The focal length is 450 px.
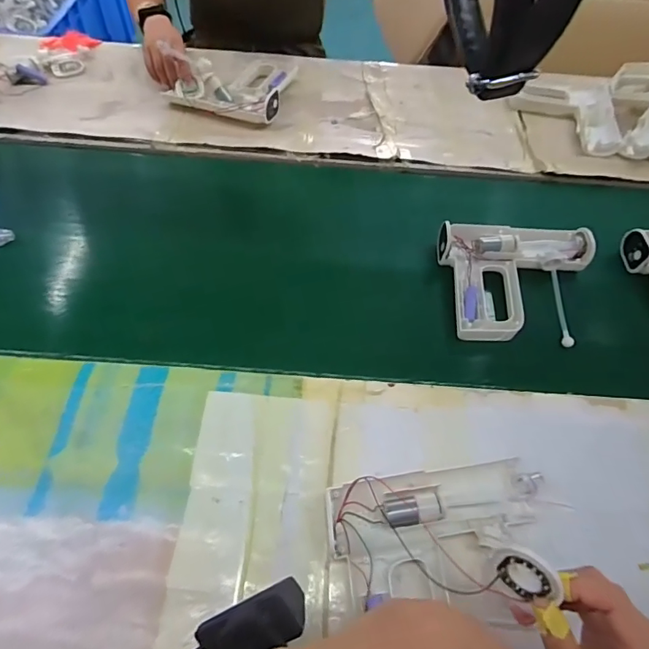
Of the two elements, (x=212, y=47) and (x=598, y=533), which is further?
(x=212, y=47)

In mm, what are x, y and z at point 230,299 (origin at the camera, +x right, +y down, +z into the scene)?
(-161, -43, 776)

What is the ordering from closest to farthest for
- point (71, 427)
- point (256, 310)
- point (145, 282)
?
point (71, 427) < point (145, 282) < point (256, 310)

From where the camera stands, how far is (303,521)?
0.448 metres

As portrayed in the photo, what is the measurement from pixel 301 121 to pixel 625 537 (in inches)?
31.28

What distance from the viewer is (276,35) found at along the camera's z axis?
40.54 inches

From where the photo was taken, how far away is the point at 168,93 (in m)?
0.825

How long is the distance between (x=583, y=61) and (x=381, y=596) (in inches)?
54.12

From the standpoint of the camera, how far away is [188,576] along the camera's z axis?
0.417 m

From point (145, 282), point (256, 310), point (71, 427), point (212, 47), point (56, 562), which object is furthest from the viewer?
point (212, 47)

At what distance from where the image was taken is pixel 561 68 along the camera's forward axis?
123.6 centimetres

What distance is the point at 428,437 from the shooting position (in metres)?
0.481

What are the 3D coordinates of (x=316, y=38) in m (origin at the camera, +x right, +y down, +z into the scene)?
(-0.019, -0.701, 1.106)

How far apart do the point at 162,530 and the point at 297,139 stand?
0.650 m

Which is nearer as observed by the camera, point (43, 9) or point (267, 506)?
point (267, 506)

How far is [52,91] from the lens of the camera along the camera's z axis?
2.775 ft

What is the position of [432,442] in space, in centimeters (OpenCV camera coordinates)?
(11.5, 12.5, 47.8)

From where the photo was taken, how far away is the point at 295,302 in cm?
80.7

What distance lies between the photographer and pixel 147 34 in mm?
823

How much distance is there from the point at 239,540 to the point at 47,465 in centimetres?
21.6

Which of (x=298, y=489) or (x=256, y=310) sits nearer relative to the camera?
(x=298, y=489)

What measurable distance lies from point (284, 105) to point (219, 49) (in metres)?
0.308

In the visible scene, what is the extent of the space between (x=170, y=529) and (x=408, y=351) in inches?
19.35
